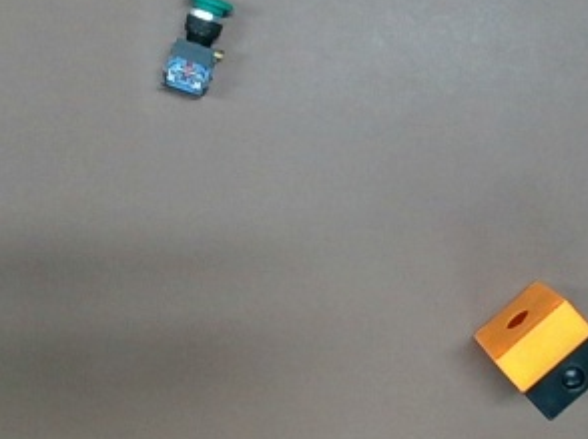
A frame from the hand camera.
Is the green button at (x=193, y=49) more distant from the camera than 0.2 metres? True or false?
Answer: true
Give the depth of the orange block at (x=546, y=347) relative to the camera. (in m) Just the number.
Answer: 0.590
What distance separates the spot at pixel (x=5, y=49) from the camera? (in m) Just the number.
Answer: 0.636
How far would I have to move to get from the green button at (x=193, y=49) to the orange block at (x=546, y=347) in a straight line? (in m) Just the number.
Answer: 0.357
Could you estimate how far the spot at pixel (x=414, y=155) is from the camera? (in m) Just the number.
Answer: 0.649
